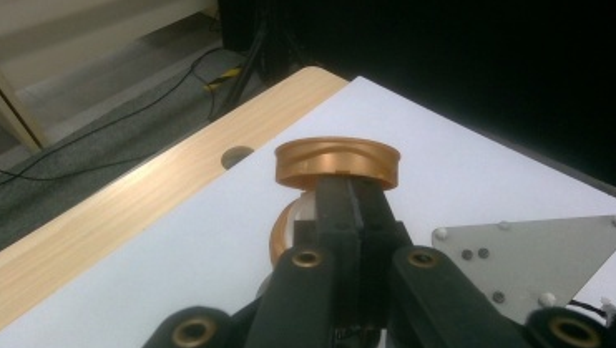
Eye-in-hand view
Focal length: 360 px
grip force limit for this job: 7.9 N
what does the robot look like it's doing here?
handling a gold lid-like piece
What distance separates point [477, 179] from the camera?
45.9 centimetres.
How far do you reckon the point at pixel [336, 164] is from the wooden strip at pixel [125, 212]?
37.8 centimetres.
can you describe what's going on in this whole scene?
a dark gripper reaches over a table with a wooden edge and a white surface, with a round gold lid-like piece at its tip. another gold and whitish round object sits partly hidden behind the gripper, and a grey metal plate is off to the right. carpet and a black cable are visible in the background on the left.
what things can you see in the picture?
a dark gripper, a gold lid-like piece, another partly hidden gold and whitish object, a grey metal plate, a white surface on a wooden table, and a black cable on the carpet.
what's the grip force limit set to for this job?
the grip force limit is 7.9 N.
